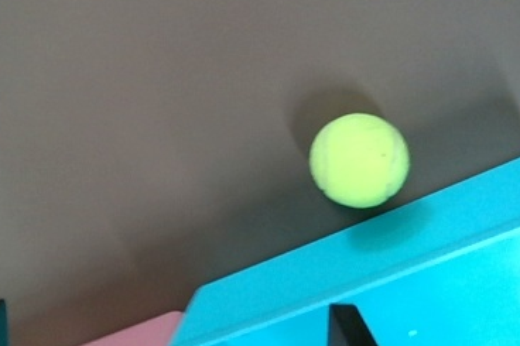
[request] The tennis ball doesn't move. Which way, right or left, does the blue bin located at x=507, y=284 need to travel in the image to reach it?
[1] right [2] left
[reply] 2
[request] Fingers open to 50 mm. Is the tennis ball narrow enough for them?
[1] Yes [2] No
[reply] 2
[request] Compared with the tennis ball, is the blue bin located at x=507, y=284 down or up in the picture?
[1] up [2] down
[reply] 2
